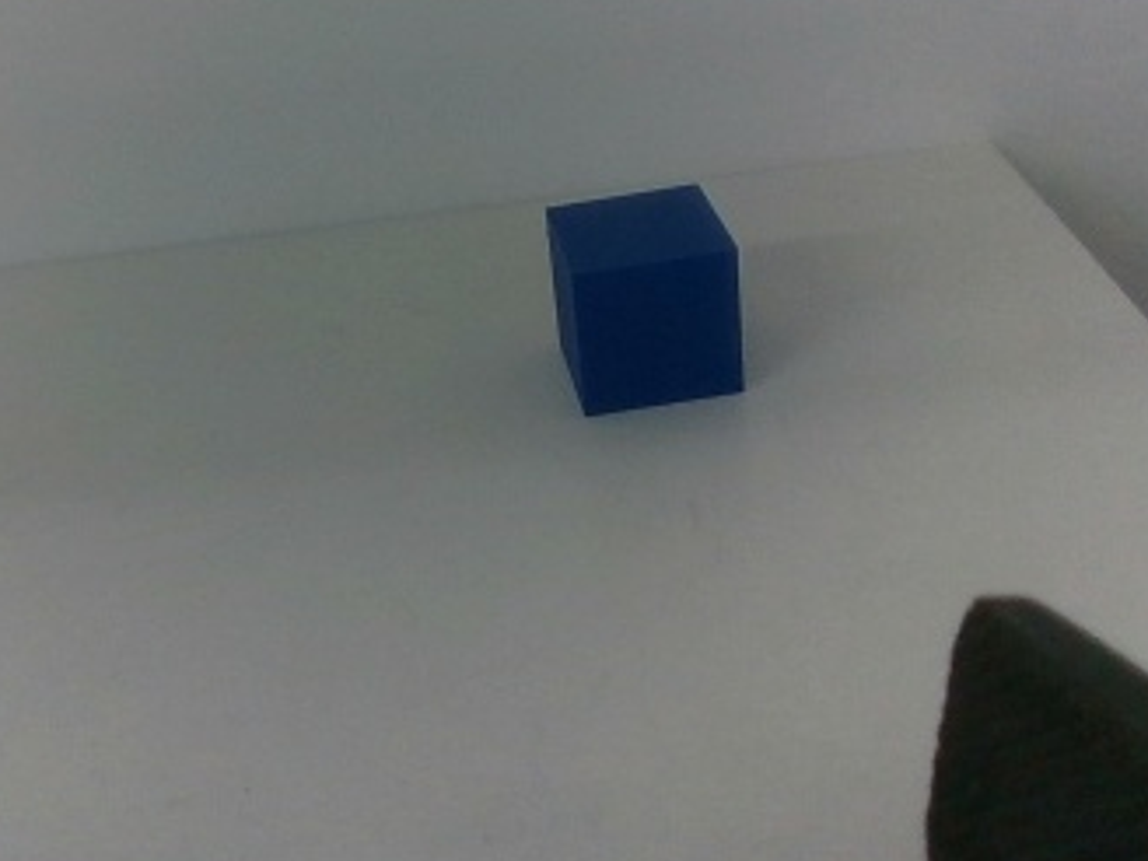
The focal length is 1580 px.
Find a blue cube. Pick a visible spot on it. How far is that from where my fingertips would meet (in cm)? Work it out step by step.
Where the fingertips would meet: at (463, 716), depth: about 11.9 cm
Blue cube: at (642, 246), depth: about 47.1 cm
Forward = object depth - fingertip depth = 47.1 - 11.9 = 35.2 cm
Right of the fingertips: about 7.3 cm
Down from the fingertips: about -4.6 cm
Distance = sqrt(forward^2 + right^2 + down^2) = sqrt(35.2^2 + 7.3^2 + (-4.6)^2) = 36.2 cm
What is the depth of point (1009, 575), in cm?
40.6
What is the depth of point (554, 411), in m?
0.505
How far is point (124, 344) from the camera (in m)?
0.585
